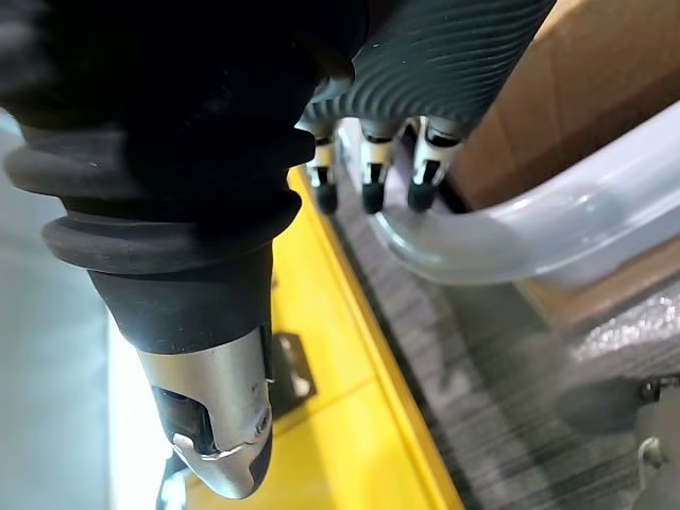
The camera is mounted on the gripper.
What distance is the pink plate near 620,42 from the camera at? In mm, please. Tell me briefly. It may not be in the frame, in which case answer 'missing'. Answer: missing
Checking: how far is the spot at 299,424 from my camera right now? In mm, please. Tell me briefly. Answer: Depth: 472 mm.
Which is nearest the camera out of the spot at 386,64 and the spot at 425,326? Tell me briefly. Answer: Looks like the spot at 386,64.
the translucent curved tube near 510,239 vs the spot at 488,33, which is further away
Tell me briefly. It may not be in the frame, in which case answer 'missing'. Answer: The translucent curved tube near 510,239, by depth.
